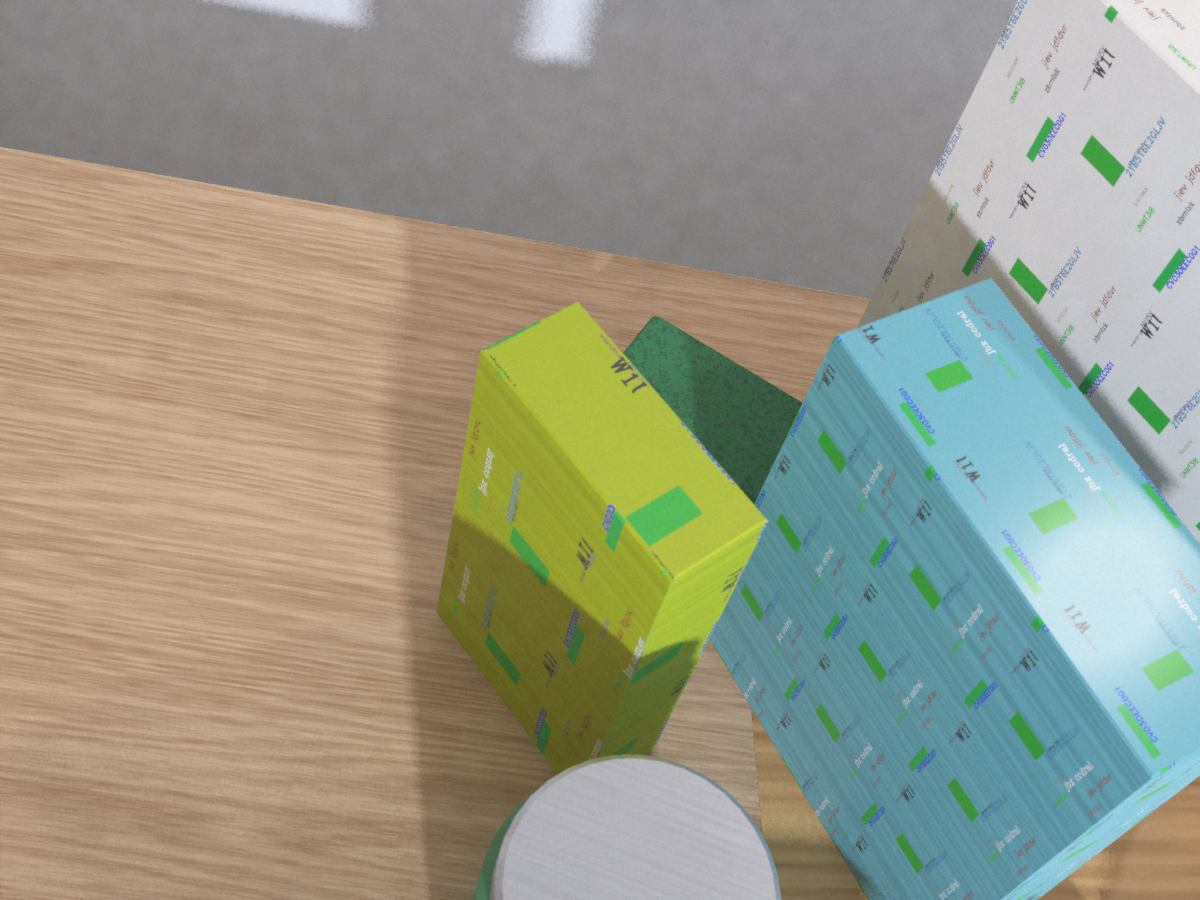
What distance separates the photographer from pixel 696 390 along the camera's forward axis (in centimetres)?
67.8

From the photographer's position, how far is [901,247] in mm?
607

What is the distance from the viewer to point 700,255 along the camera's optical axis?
1139 millimetres

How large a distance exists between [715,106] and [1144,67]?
1.828ft

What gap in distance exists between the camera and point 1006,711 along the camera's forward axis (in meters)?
0.477

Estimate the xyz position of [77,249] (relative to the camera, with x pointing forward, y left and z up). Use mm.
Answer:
(707, 232, 89)

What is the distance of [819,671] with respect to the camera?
576mm

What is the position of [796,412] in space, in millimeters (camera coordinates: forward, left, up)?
(680, -84, 16)

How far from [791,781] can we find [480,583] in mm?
150

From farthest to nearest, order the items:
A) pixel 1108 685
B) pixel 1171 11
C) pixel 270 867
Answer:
pixel 270 867 → pixel 1171 11 → pixel 1108 685

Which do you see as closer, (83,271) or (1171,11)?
(1171,11)

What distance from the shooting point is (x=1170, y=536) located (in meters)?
0.470

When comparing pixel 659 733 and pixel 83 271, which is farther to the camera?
pixel 83 271

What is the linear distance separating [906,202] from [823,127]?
91 millimetres

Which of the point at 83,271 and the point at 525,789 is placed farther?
the point at 83,271

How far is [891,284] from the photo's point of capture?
0.622 metres

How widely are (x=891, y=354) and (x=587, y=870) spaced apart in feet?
0.591

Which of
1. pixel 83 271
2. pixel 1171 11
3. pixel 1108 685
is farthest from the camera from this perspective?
pixel 83 271

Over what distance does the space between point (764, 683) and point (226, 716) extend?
207mm

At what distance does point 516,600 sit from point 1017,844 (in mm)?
186

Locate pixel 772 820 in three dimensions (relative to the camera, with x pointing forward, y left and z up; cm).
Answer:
(61.6, -6.7, -14.3)

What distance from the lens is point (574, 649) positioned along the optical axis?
0.540 m

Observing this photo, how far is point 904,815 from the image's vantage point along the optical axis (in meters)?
0.556
